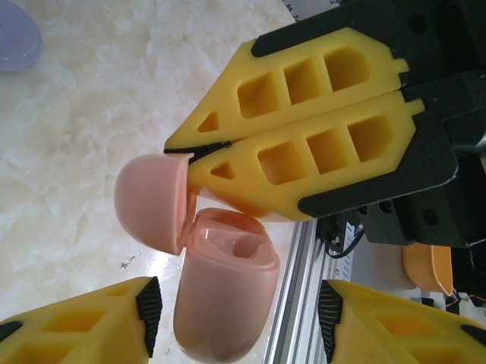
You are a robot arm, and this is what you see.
To reach the pale purple round disc near <20, 41>, which is stationary, would the pink charging case near <231, 263> move closer to the camera or farther from the camera?
A) closer
B) farther
B
If we moved the pale purple round disc near <20, 41> instead of the camera, which way sideways would it need to go to be horizontally centred in the photo?
A) right
B) left
A
In comparison with the pale purple round disc near <20, 41>, is the pink charging case near <231, 263> positioned left or right in the photo?
A) right
B) left
A
On screen, relative to the pink charging case near <231, 263>, is the pale purple round disc near <20, 41> up or down?
A) down
B) up
B
